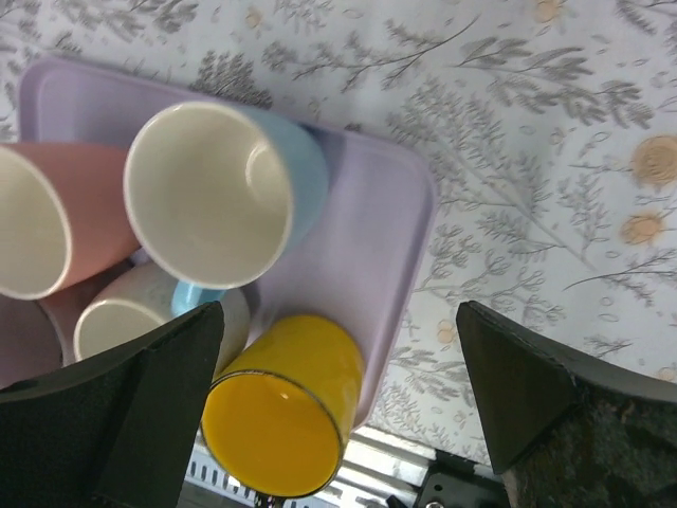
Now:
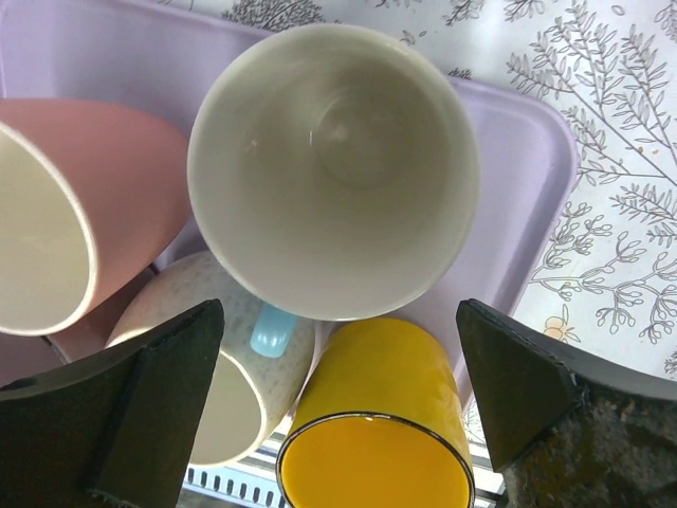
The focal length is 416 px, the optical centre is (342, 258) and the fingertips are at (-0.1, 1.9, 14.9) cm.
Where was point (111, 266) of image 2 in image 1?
[83, 253]
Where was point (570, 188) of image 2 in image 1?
[434, 213]
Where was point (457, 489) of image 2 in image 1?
[330, 453]
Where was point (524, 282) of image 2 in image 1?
[408, 291]
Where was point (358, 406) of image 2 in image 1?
[264, 367]
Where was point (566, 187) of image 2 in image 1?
[430, 214]
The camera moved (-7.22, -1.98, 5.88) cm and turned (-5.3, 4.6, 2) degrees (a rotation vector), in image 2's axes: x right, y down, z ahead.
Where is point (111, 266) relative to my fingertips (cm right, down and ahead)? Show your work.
Same point in image 1: (83, 253)
Lens distortion: small
Without the rotation = (83, 253) rotated by (5.3, -4.6, -2) degrees = (32, 223)
Shift in x = 32 - 111 = -79 px
Pixels from centre = 32 - 342 = -310 px
Depth = (focal length × move right - pixels from centre × move ahead) / shift = (416 × (-7.22) - (-310) × 5.88) / (-79) = (-3003.52 - (-1822.8)) / (-79) = -1180.72 / (-79) = 14.9 cm
Right of the camera = (x - centre x) × depth / focal length = (111 - 342) × 14.9 / 416 = -8.3 cm
Down from the camera = (y - centre y) × depth / focal length = (266 - 258) × 14.9 / 416 = 0.3 cm
Offset = (right, down, depth) - fingertips = (-8.3, 0.3, 14.9) - (-0.1, 1.9, 14.9) = (-8.2, -1.6, 0.0) cm
Is that point where the fingertips would close? no
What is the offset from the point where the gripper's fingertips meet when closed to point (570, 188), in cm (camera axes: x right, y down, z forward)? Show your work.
Same point in image 1: (434, 213)
Lens distortion: small
Without the rotation = (434, 213) rotated by (5.3, -4.6, -2) degrees = (398, 172)
Shift in x = 398 - 570 = -172 px
Pixels from centre = 398 - 342 = 56 px
Depth = (focal length × move right - pixels from centre × move ahead) / shift = (416 × (-7.22) - 56 × 5.88) / (-172) = (-3003.52 - 329.28) / (-172) = -3332.8 / (-172) = 19.4 cm
Right of the camera ≈ 10.8 cm
Down from the camera ≈ -3.3 cm
Offset = (right, down, depth) - fingertips = (10.8, -3.3, 19.4) - (-0.1, 1.9, 14.9) = (10.9, -5.2, 4.5) cm
Is that point where the fingertips would close? no
